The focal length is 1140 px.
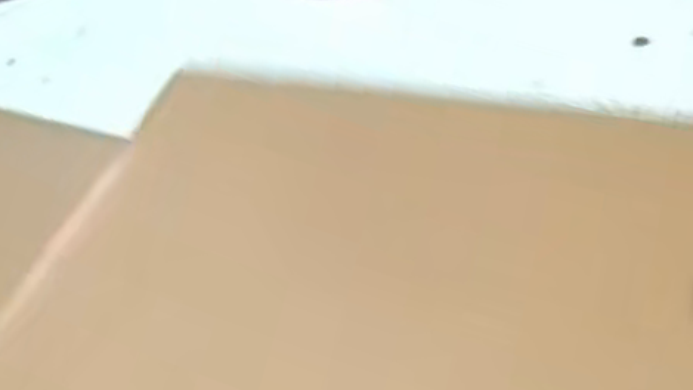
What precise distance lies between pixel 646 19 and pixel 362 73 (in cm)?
30.0

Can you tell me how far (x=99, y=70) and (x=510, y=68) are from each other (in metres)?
0.44

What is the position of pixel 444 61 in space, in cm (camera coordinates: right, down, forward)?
(10.1, -13.9, 118.1)

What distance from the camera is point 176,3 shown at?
1305 millimetres

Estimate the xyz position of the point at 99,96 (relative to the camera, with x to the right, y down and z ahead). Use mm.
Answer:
(-260, -104, 1245)

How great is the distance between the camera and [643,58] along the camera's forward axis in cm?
110.0

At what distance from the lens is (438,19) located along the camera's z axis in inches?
47.98

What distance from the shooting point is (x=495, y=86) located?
1.15 metres

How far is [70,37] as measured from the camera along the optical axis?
4.243ft

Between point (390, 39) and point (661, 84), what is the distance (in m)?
0.30

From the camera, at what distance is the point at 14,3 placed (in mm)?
1323

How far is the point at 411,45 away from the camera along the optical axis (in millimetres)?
1208

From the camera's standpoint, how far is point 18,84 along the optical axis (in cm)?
125.5

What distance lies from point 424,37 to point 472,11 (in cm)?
5.9

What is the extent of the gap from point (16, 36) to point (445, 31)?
1.547 feet

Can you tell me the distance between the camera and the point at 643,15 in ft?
3.75

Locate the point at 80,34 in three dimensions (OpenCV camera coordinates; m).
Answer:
(-0.294, -0.178, 1.305)
